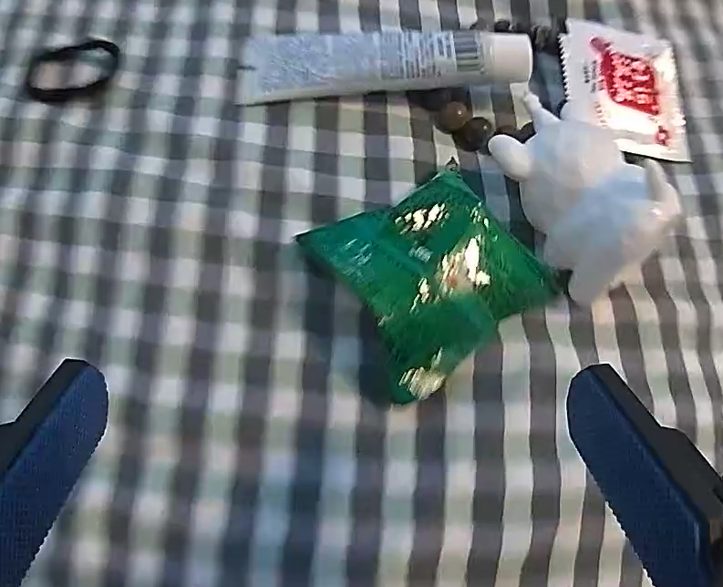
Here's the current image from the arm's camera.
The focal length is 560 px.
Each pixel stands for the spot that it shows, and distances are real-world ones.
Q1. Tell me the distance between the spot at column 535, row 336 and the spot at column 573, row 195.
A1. 4.7 cm

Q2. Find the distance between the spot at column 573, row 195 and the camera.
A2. 16.9 cm

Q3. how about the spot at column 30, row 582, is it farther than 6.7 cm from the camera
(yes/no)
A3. Yes

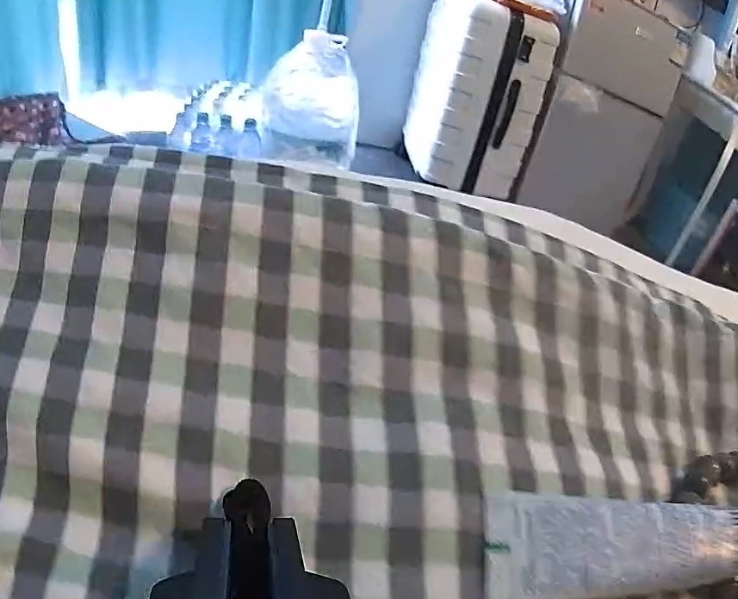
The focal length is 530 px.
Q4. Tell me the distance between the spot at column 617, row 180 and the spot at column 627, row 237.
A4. 38.6 cm

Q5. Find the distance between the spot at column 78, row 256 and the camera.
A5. 13.9 cm

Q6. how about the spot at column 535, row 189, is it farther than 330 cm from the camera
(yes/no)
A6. No

